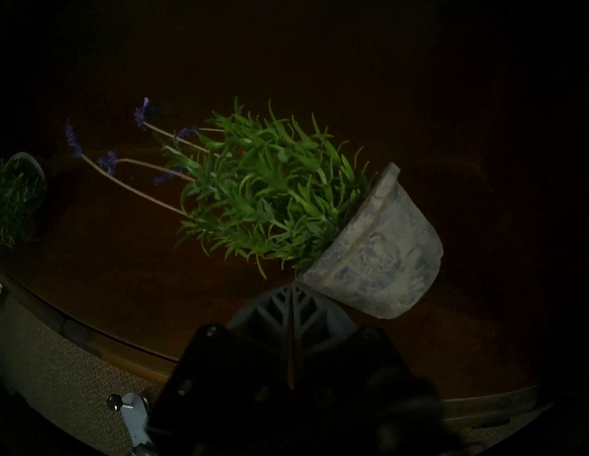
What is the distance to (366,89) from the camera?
9.66 inches

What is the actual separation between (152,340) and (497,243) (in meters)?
0.313

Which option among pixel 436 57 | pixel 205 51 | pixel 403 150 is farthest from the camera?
pixel 403 150

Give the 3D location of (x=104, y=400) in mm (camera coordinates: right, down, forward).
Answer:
(-751, 704, 674)

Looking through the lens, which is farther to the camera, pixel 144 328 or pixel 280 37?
pixel 280 37

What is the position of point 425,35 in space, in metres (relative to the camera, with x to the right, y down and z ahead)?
(0.142, -0.200, 0.188)

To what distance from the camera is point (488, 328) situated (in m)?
0.137

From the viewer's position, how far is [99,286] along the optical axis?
18.1 centimetres

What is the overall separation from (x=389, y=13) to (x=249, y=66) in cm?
16.5

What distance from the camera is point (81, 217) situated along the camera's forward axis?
0.817ft

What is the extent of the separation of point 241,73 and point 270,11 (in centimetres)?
7.8

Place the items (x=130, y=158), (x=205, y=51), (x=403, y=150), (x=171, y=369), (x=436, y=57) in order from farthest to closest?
(x=130, y=158)
(x=403, y=150)
(x=205, y=51)
(x=436, y=57)
(x=171, y=369)

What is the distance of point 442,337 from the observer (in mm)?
138

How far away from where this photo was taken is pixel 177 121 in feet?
1.039

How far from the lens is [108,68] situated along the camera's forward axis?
26.0 centimetres

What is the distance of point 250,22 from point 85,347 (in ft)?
1.187

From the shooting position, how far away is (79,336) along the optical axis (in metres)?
0.158

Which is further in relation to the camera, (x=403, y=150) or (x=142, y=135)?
(x=142, y=135)

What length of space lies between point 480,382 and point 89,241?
37.6 centimetres

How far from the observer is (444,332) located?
0.140 m

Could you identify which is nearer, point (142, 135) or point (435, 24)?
point (435, 24)

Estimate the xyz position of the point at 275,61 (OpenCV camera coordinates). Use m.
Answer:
(-0.017, -0.191, 0.240)

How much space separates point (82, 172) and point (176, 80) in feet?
0.799
